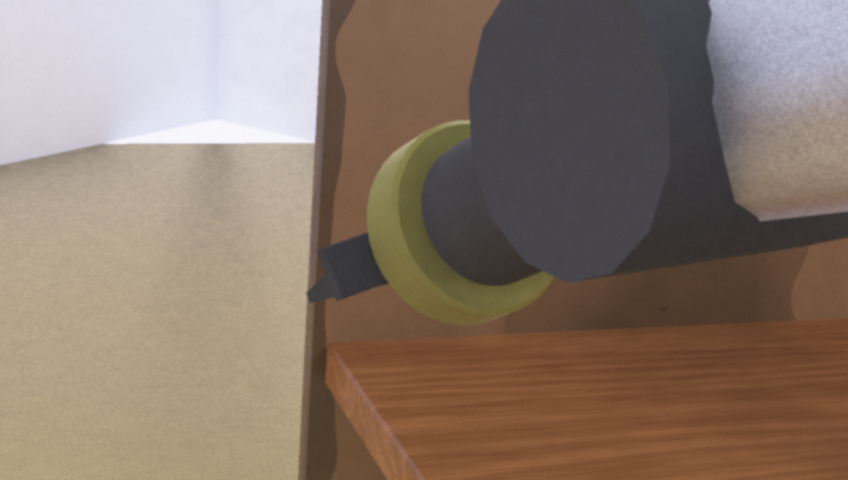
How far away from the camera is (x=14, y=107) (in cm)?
442.6

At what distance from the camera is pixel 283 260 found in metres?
3.74

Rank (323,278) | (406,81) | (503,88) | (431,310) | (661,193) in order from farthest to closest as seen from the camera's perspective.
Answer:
(406,81) → (323,278) → (431,310) → (503,88) → (661,193)

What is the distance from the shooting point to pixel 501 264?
57.0 cm

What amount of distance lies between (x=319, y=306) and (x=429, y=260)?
0.38 metres

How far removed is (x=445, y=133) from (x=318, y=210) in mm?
347

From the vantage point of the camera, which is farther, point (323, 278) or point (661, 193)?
point (323, 278)

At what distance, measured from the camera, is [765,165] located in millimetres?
428

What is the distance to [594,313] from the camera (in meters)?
1.03

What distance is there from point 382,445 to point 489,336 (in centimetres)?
17.2

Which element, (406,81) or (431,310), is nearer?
(431,310)

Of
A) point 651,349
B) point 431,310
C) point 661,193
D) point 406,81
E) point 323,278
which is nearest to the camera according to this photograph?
point 661,193

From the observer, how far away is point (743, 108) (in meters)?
0.42

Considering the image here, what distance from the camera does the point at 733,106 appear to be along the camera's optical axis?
1.399 ft

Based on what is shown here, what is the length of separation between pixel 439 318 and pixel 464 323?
0.038 feet

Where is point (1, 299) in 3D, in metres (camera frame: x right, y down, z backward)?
(-0.948, 0.133, -3.323)

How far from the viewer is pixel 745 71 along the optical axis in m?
0.42

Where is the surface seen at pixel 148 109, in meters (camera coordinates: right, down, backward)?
(-0.915, -0.433, -4.918)

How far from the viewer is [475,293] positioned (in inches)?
23.46

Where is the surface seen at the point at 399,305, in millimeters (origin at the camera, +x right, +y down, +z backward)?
(-16, 43, -981)

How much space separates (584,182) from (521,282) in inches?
6.10

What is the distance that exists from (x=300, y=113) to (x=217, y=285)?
1.59 m
